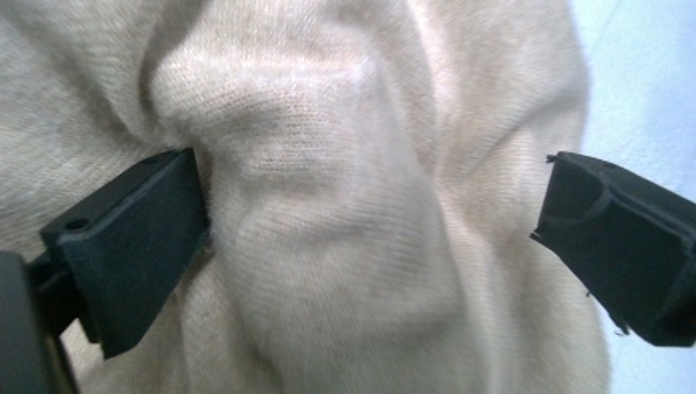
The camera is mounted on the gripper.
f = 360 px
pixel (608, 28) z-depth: 0.240 m
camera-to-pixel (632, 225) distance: 0.068 m
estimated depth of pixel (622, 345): 0.194 m
